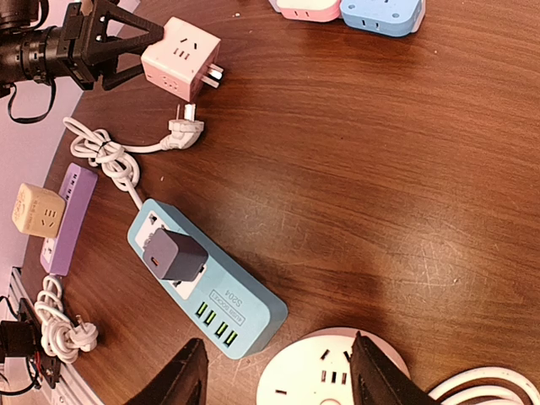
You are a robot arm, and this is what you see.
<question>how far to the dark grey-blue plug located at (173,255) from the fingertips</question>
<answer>Approx. 106 millimetres.</answer>
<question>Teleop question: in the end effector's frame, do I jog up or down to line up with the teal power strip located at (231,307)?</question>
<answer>Down.</answer>
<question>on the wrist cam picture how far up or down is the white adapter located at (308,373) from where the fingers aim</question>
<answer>71 millimetres down.</answer>
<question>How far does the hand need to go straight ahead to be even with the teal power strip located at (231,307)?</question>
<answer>Approx. 77 millimetres.</answer>
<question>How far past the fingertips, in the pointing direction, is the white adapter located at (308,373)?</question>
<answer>Approx. 35 millimetres.</answer>
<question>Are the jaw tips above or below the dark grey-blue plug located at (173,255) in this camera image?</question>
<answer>Below.</answer>
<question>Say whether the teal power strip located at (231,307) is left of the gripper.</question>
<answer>Yes.</answer>
